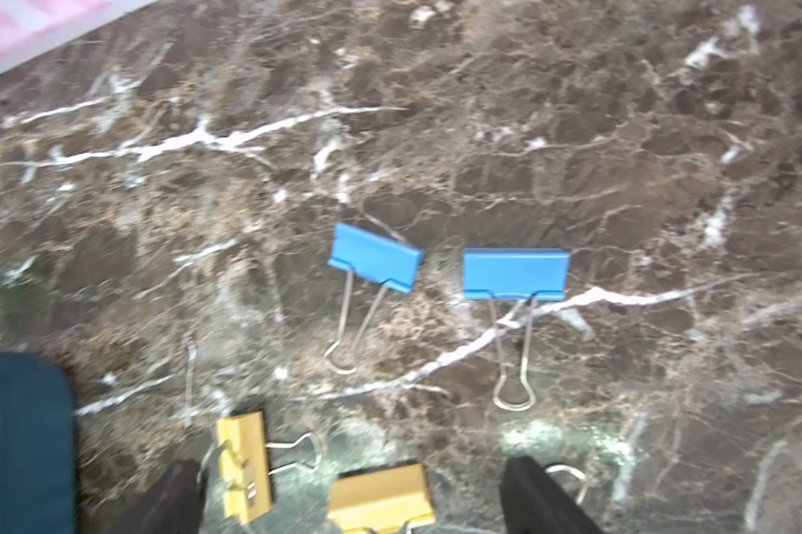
To line the gripper up with the yellow binder clip @ column 380, row 503, it should move 1.6 centimeters right and 10.7 centimeters down.
Relative to the camera, the blue clip @ column 368, row 255 sits at a depth of 23.4 centimeters.
The off-center distance of the blue clip @ column 368, row 255 from the gripper centerline is 1.2 centimeters right.
